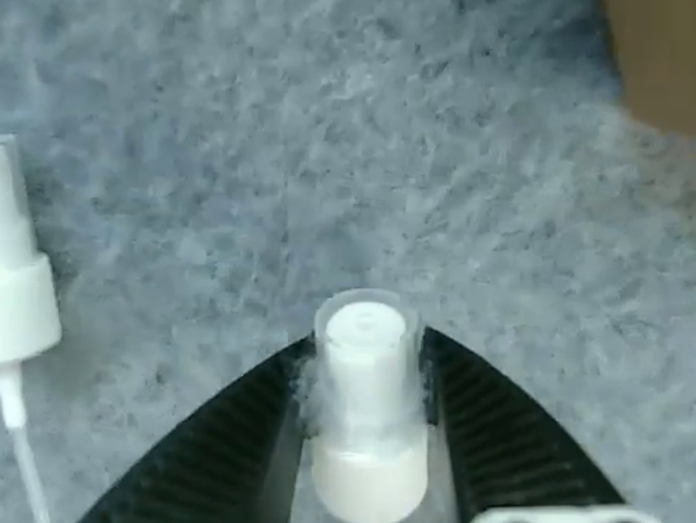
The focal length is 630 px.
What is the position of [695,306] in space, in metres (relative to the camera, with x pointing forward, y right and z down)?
(0.132, 0.073, 0.009)

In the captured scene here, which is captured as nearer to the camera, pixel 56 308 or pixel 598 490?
pixel 598 490

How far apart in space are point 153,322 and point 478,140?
0.078m

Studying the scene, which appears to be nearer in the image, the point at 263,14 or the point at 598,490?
the point at 598,490

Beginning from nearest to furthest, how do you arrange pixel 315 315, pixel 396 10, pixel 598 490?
1. pixel 598 490
2. pixel 396 10
3. pixel 315 315

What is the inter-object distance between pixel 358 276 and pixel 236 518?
58 mm

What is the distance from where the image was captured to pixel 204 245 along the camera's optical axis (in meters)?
0.131

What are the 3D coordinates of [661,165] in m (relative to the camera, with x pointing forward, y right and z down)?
(0.122, 0.061, -0.018)

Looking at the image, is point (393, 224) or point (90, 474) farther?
point (90, 474)

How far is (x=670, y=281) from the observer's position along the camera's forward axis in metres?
0.130

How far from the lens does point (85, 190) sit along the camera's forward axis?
0.127 metres

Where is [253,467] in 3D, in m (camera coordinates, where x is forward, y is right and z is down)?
(0.096, -0.014, 0.031)

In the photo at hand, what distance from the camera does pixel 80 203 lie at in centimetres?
12.8

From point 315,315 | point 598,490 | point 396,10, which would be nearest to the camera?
point 598,490

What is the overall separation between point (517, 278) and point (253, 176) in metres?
0.058

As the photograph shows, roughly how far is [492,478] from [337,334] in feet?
0.137

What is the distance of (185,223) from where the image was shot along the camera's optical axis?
0.423 ft

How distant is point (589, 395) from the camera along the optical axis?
14.0 cm

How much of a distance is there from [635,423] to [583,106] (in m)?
0.072

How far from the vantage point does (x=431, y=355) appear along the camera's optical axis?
120 mm

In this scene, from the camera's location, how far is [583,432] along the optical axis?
0.470 ft

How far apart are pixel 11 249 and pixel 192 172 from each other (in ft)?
0.118

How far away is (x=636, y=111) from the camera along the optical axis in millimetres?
112
